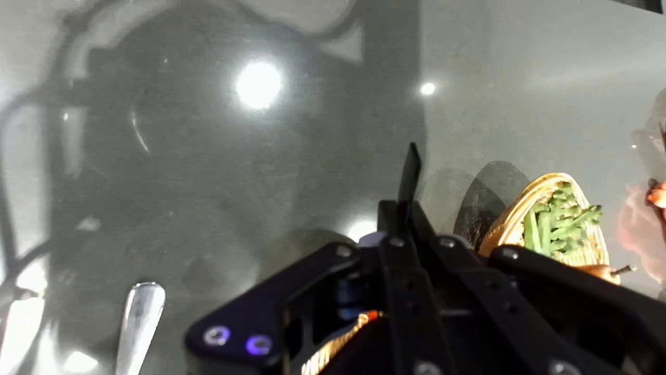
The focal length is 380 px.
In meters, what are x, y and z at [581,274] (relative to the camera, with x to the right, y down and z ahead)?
(0.072, 0.025, 0.112)

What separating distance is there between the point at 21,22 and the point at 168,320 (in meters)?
0.182

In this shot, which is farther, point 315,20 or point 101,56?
point 315,20

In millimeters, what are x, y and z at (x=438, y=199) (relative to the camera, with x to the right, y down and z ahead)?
(96, 11, 348)

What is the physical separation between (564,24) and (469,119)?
233 millimetres

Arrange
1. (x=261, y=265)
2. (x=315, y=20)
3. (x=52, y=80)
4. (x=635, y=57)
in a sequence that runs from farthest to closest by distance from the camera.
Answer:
(x=635, y=57)
(x=315, y=20)
(x=261, y=265)
(x=52, y=80)

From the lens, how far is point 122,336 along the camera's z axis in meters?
0.217

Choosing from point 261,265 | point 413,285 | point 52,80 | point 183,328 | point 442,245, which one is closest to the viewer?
point 413,285

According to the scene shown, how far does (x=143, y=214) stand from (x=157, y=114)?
0.202ft

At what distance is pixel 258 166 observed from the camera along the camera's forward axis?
10.40 inches

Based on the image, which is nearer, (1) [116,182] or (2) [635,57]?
(1) [116,182]

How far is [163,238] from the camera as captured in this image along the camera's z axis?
0.231 meters

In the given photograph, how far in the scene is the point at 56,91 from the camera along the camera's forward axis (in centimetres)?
20.9

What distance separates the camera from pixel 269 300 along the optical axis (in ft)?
0.316

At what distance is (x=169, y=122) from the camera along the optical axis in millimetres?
237

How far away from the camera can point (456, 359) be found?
0.080 meters

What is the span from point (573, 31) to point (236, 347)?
574 millimetres

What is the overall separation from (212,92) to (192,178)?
5.8 cm

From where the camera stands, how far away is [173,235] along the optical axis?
235mm

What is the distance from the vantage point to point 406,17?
13.48 inches

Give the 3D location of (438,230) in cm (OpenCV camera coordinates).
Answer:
(9.6, 3.9, 34.6)

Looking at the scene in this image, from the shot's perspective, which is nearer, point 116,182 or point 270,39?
point 116,182

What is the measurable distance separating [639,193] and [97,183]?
0.671 m
